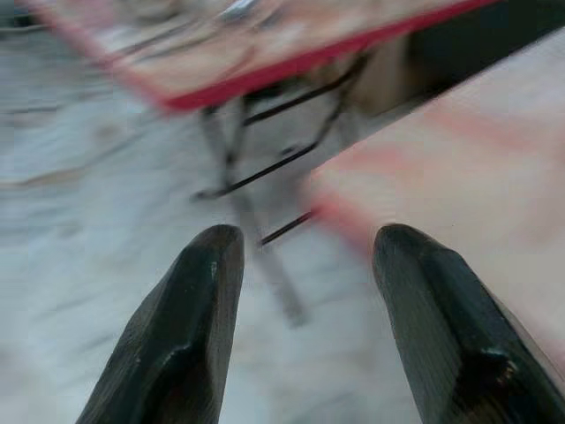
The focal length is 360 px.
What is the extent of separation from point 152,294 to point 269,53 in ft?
1.190

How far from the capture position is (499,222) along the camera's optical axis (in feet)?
0.576

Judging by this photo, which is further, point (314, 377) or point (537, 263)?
point (314, 377)

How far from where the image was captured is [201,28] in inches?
17.73

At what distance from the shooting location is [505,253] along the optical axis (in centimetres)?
16.0

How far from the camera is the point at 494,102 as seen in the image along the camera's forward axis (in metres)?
0.274

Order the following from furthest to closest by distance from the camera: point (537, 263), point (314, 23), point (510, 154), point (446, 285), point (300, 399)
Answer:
point (300, 399) > point (314, 23) > point (510, 154) > point (537, 263) > point (446, 285)

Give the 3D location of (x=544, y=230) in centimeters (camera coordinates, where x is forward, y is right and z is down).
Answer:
(16.9, 12.2, 0.9)

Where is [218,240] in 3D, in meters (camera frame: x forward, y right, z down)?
(0.081, -0.015, 0.006)

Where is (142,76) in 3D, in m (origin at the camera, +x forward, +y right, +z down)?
(0.347, -0.140, -0.133)

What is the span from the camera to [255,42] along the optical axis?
40.6cm

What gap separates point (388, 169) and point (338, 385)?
0.767 m

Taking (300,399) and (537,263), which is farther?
(300,399)

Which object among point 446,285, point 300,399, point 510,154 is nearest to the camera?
point 446,285

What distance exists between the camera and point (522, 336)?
0.060 metres

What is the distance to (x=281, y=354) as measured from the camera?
2.958ft

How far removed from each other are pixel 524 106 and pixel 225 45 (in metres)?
0.302

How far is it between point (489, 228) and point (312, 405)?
2.543ft

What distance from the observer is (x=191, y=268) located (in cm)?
7.0

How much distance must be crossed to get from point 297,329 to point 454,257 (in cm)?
92.8

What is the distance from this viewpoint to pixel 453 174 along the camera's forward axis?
208 millimetres

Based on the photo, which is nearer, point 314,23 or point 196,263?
point 196,263

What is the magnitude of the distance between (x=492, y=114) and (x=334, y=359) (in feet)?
2.514
